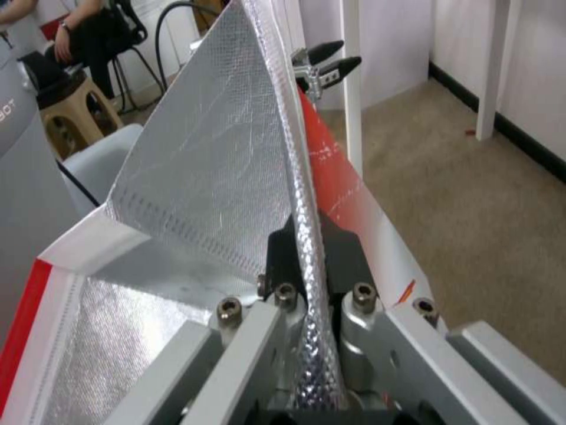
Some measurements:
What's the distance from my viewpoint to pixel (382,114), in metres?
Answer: around 1.396 m
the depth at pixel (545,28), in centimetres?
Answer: around 84.4 cm
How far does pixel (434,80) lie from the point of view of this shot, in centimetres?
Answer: around 142.8 cm
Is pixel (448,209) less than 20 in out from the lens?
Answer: no
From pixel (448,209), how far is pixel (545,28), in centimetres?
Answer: around 47.7 cm
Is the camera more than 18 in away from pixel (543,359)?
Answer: yes
